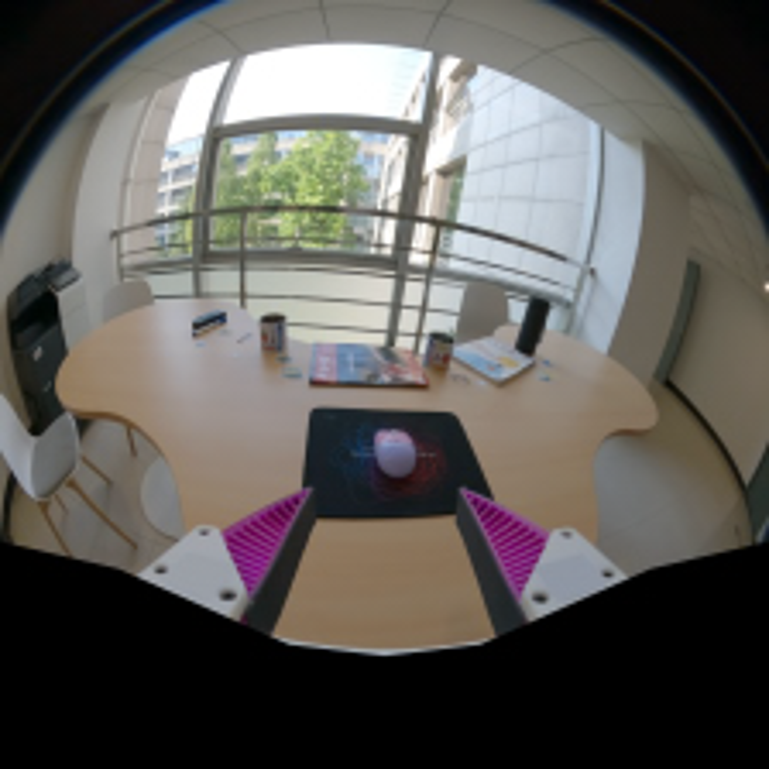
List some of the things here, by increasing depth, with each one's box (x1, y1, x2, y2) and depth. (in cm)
1. black mouse pad: [302, 409, 491, 518], 44.9 cm
2. pink computer mouse: [374, 429, 415, 477], 46.0 cm
3. mug: [261, 312, 285, 350], 71.1 cm
4. magazine: [309, 343, 429, 388], 72.6 cm
5. mug: [426, 333, 453, 371], 74.2 cm
6. magazine: [453, 336, 536, 384], 87.5 cm
7. black cylindrical speaker: [515, 299, 549, 357], 90.8 cm
8. white chair: [141, 457, 185, 539], 102.4 cm
9. white chair: [457, 282, 508, 343], 167.1 cm

